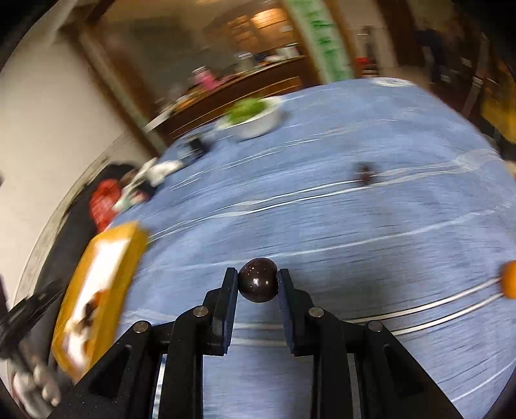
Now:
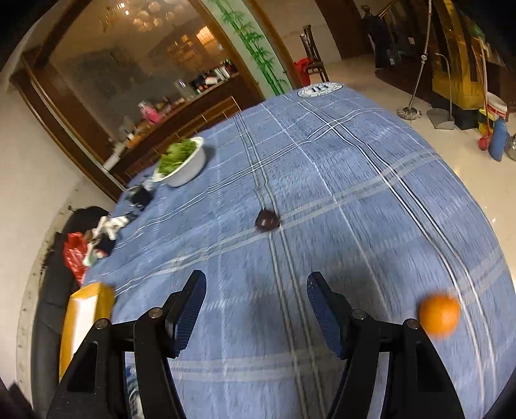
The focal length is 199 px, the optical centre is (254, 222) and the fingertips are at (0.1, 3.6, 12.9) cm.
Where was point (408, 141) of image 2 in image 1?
[476, 139]
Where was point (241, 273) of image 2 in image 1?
[333, 223]
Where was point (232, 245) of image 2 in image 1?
[320, 195]
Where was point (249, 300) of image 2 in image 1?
[344, 250]
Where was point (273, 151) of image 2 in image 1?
[357, 121]
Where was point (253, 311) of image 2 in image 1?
[350, 262]
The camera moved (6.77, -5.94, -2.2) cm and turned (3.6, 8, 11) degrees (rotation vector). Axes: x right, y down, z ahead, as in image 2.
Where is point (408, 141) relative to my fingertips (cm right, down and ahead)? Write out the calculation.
Same point in image 1: (476, 139)
Lens distortion: too large to triangulate
Depth by eye: about 19.7 cm
Right of the camera: about 21.3 cm
Down from the camera: about -11.3 cm
From the fingertips = (right, down, depth) - fingertips = (21.3, -11.3, 19.7) - (0.1, 3.6, 12.9) = (21.2, -14.9, 6.8) cm
Between the fingers? no
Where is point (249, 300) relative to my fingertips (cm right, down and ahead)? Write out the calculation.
Same point in image 1: (344, 250)
Lens distortion: too large to triangulate
Depth by eye: about 19.6 cm
Right of the camera: about -0.5 cm
Down from the camera: about 8.1 cm
From the fingertips = (right, down, depth) - fingertips = (-0.5, 8.1, 19.6) - (0.1, 3.6, 12.9) = (-0.6, 4.5, 6.7) cm
Between the fingers? no
